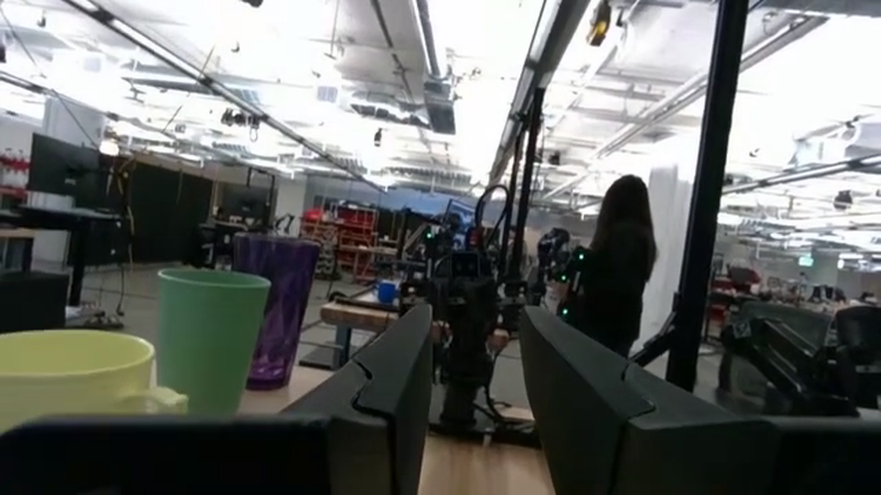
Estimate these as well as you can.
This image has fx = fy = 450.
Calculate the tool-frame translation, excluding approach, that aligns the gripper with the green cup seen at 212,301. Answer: 19.0 centimetres left, 9.9 centimetres down
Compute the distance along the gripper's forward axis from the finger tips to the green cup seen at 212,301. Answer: ~21.3 centimetres
